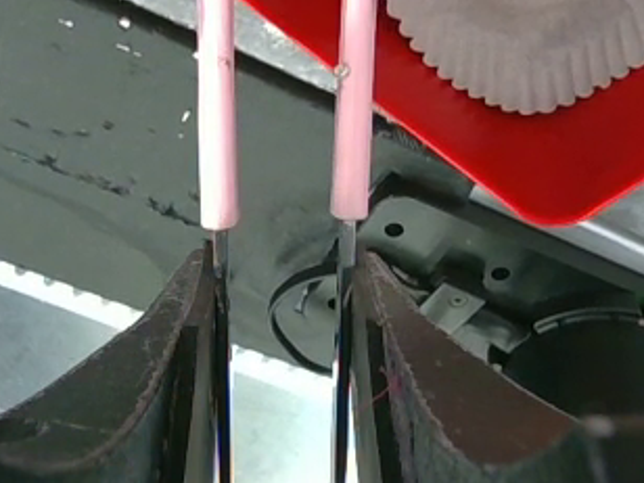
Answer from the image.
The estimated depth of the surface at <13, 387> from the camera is 34.8 cm.
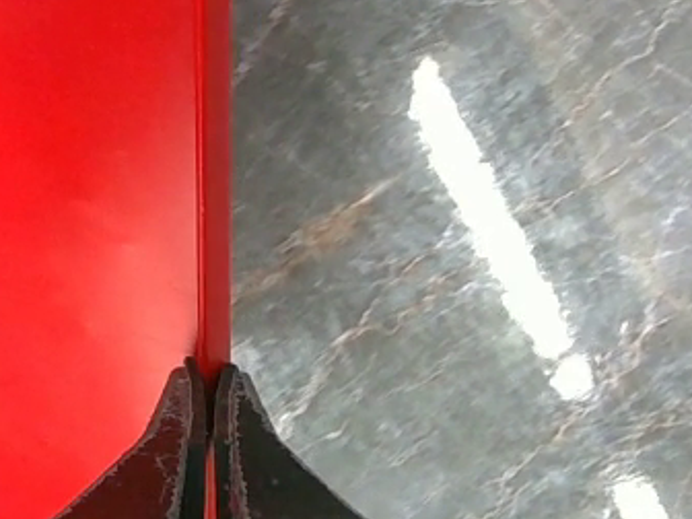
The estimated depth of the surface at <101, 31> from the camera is 14.6 cm.
